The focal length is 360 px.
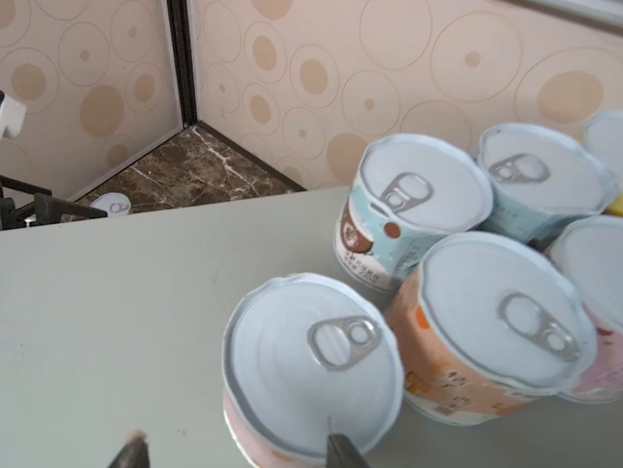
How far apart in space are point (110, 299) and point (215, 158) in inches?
25.08

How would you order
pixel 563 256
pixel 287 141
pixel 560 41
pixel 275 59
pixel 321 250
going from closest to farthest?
1. pixel 563 256
2. pixel 321 250
3. pixel 560 41
4. pixel 275 59
5. pixel 287 141

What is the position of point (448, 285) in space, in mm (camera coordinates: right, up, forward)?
(62, -23, 187)

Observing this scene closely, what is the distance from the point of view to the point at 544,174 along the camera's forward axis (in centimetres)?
24.7

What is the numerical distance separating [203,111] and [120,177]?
0.27m

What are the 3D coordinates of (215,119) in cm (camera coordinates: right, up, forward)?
(-24.2, 26.4, 87.0)

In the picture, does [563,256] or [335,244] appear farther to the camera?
[335,244]

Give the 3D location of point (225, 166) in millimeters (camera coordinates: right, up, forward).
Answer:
(-198, 141, 795)

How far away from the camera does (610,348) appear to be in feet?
0.64

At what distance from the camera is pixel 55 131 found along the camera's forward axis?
0.62m

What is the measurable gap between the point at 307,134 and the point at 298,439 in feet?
2.18

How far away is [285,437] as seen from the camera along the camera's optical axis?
131mm

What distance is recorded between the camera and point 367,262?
238 mm

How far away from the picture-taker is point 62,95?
1.979 feet

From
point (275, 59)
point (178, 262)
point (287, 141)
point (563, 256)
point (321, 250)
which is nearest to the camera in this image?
point (563, 256)

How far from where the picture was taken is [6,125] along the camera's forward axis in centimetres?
25.9

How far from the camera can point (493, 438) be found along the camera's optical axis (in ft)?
0.69

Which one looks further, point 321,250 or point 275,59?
point 275,59

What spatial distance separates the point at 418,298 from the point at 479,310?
27mm

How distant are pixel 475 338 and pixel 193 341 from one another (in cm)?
14.4

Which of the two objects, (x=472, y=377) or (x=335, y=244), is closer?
(x=472, y=377)

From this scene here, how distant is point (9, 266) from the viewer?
206 millimetres

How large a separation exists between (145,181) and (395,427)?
69.6 centimetres
